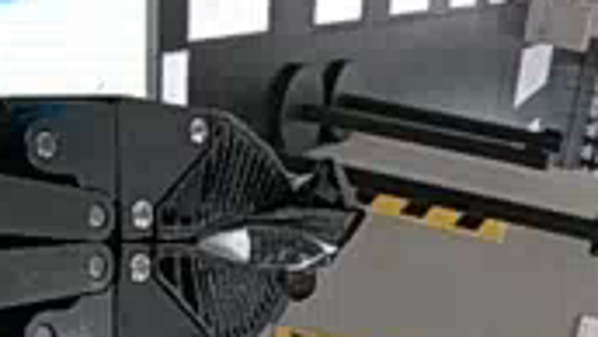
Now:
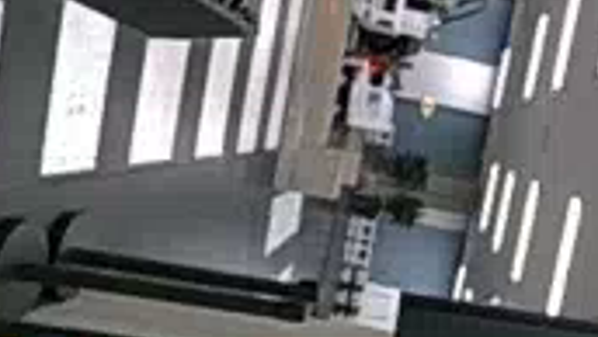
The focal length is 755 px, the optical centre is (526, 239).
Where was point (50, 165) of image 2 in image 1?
[322, 14]
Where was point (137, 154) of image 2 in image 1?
[397, 4]
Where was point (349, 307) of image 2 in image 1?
[593, 162]
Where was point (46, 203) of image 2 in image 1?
[321, 50]
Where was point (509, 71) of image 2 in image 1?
out of view
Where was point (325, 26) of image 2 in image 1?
out of view
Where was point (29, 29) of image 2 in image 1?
out of view
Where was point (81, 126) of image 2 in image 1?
out of view
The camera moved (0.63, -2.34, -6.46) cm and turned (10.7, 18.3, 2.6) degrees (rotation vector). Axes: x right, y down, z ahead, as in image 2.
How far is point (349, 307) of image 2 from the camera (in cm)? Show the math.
Match in image 1: (593, 162)
Lens distortion: small
Corrected for the turn = (593, 162) rotated by (-10.7, -18.3, -2.6) degrees = (348, 307)
Shift in x = 348 − 349 = -1 px, too small to triangulate
Depth by eye ≈ 1002.1 cm
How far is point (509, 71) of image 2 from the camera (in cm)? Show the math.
Match in image 1: out of view, so can't triangulate
Depth by eye ≈ 1012.8 cm
